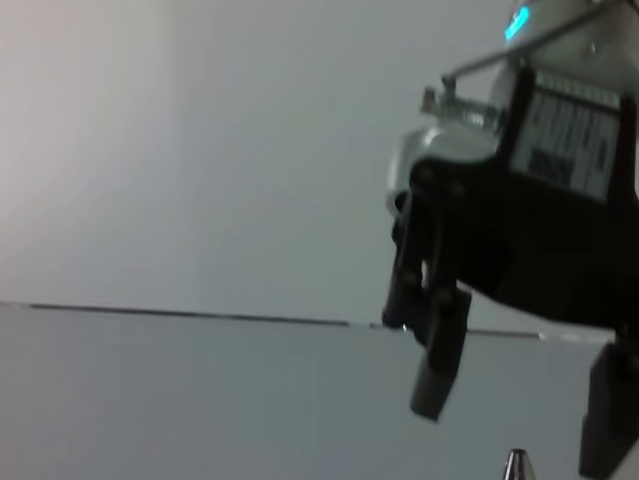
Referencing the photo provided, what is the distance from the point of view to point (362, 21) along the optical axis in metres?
0.69

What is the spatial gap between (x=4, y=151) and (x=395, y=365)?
434 mm

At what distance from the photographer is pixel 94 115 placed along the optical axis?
31.09 inches

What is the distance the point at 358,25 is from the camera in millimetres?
691

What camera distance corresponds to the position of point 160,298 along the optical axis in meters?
0.85

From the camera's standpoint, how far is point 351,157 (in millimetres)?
740

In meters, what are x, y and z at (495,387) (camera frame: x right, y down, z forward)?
(0.146, 0.123, 0.704)

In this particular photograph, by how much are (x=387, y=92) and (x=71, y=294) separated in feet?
1.33

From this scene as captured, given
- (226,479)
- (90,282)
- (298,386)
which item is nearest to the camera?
(226,479)

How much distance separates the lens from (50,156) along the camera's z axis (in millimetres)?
821

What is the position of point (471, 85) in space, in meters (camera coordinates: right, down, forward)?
(0.123, -0.125, 0.687)

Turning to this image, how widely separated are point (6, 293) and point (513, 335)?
0.53 metres

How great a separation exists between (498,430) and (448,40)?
310 millimetres

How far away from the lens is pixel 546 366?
0.72 meters

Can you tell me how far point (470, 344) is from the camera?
75.9 cm

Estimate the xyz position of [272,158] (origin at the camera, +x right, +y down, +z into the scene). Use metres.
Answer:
(-0.042, -0.073, 0.760)

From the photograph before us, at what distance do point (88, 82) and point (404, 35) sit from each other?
0.969 feet

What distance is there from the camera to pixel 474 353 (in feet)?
2.45

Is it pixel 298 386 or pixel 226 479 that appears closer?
pixel 226 479

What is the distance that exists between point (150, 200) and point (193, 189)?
48 millimetres

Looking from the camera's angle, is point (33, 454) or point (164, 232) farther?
point (164, 232)

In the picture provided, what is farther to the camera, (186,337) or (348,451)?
(186,337)

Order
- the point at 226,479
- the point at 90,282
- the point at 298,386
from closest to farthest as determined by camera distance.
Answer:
the point at 226,479
the point at 298,386
the point at 90,282
